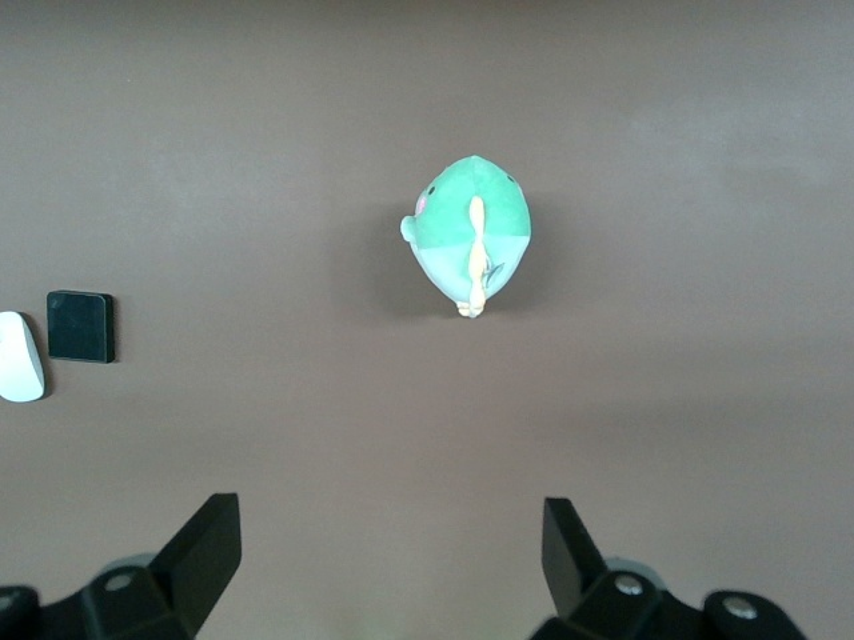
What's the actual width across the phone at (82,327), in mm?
80 millimeters
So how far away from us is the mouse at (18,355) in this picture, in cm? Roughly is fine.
62 centimeters
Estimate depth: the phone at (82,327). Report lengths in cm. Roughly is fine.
62 centimeters
